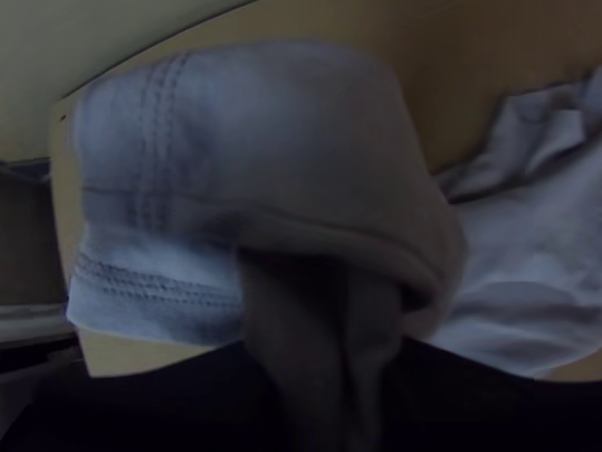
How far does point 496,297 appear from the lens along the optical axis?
26.4 centimetres

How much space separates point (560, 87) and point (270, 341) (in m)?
0.352

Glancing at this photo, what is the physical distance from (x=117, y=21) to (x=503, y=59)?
0.382m

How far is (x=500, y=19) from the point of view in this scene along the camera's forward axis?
0.301 m

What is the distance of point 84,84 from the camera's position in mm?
395

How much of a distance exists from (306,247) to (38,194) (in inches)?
25.90

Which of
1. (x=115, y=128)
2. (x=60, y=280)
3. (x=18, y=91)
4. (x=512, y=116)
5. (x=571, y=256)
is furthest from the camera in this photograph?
(x=60, y=280)

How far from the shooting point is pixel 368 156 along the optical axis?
0.303 feet

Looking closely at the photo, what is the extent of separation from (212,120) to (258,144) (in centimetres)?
1.3

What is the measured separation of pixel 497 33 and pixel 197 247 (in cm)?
35.0

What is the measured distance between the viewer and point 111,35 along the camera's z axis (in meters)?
0.342

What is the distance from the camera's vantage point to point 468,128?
0.292 m

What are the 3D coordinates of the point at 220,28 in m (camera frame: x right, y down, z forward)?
(-0.084, -0.198, 0.347)

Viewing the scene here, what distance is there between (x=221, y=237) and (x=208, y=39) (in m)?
0.325

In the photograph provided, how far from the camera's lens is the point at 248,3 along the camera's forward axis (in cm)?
34.8

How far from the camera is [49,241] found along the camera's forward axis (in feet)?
1.868

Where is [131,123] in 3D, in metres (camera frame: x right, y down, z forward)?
(-0.043, -0.026, 0.089)

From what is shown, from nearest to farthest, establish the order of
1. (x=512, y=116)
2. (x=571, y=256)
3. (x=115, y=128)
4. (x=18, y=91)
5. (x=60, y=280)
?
(x=115, y=128)
(x=571, y=256)
(x=512, y=116)
(x=18, y=91)
(x=60, y=280)

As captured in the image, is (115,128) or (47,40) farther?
(47,40)

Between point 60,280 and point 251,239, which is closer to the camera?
point 251,239

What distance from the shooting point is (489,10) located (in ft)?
1.000

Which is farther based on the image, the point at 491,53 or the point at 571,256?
the point at 491,53

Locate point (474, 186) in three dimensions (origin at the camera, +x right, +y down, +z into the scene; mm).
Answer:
(136, -32, 283)
